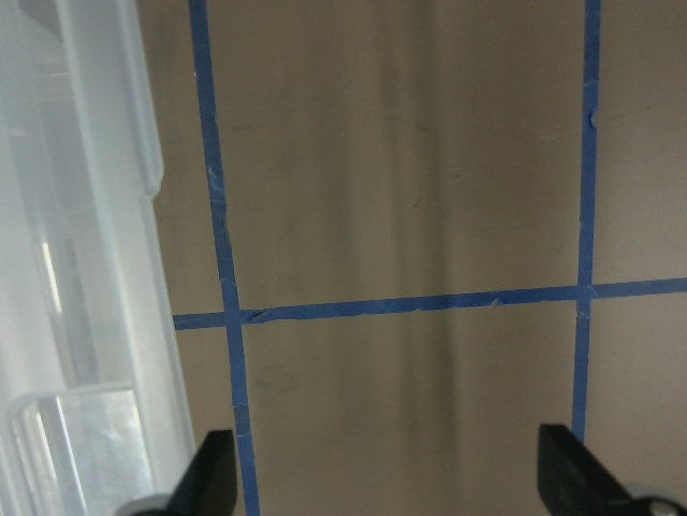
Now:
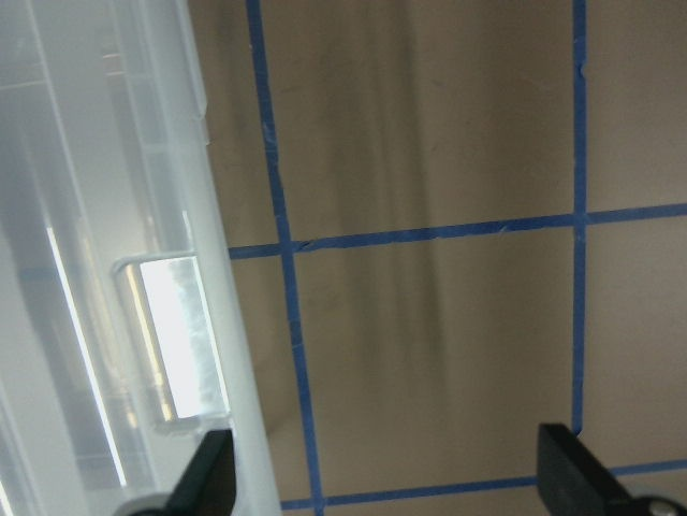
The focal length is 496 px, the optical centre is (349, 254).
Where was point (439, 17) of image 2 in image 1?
[426, 50]
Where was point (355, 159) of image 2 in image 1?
[321, 214]
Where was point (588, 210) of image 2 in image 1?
[594, 282]
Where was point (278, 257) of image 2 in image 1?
[223, 329]
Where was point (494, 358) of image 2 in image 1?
[480, 451]
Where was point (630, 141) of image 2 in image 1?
[645, 204]
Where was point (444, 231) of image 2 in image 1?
[426, 302]
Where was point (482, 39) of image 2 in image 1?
[476, 78]
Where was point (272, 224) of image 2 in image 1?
[216, 288]
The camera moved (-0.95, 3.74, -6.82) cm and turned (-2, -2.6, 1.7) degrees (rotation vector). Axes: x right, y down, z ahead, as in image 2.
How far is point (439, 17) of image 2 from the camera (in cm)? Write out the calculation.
Same point in image 1: (426, 50)
Lens distortion: small
With the camera's turn undone = (426, 50) rotated by (2, 2.6, -1.7) degrees = (444, 25)
Parallax in y = 25 - 17 = 8 px, too small to triangulate
Estimated depth ≈ 36.2 cm
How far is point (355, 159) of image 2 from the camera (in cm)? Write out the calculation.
Same point in image 1: (321, 214)
Lens distortion: small
With the camera's turn undone = (321, 214) rotated by (2, 2.6, -1.7) degrees = (342, 197)
Parallax in y = 197 - 159 = 38 px
Pixels from centre = 197 - 254 = -57 px
Depth = (focal length * move down - pixels from centre * move ahead) / parallax = (496 * 3.74 - (-57) * (-6.82)) / 38 = (1855.04 - 388.74) / 38 = 1466.3 / 38 = 38.6 cm
